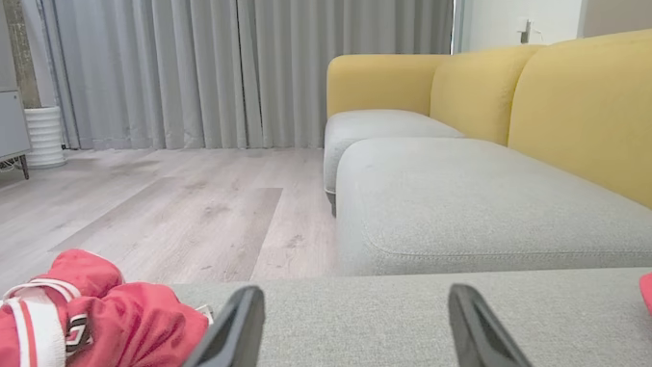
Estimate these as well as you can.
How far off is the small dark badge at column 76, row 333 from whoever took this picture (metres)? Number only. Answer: 0.27
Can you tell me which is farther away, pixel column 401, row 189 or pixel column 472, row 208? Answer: pixel column 401, row 189
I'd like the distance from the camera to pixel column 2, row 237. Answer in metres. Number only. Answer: 1.78
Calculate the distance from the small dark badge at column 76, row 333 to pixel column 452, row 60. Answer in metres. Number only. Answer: 2.54
